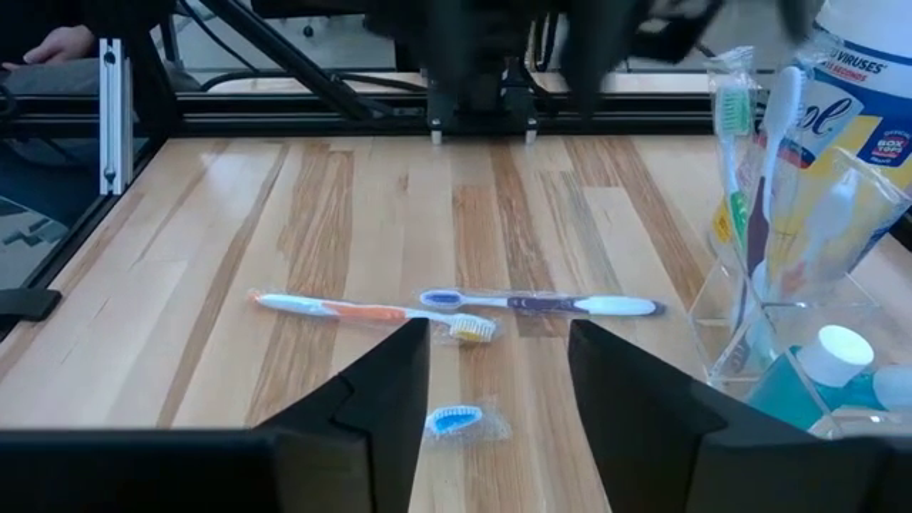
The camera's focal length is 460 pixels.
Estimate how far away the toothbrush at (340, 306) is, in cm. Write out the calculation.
Real size ≈ 19.0 cm
Opposite edges: (251, 292), (494, 332)
Apparent size = √((494 - 251)² + (332 - 292)²) = 246 px
Distance from the camera = focal length · real size / apparent size = 460 · 19.0 / 246 = 35.5 cm
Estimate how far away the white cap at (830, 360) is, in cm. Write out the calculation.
Real size ≈ 2.9 cm
Opposite edges: (812, 379), (857, 334)
Apparent size = √((857 - 812)² + (379 - 334)²) = 64 px
Distance from the camera = focal length · real size / apparent size = 460 · 2.9 / 64 = 20.8 cm
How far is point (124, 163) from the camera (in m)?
0.454
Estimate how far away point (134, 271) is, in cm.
37.3
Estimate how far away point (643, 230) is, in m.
0.422
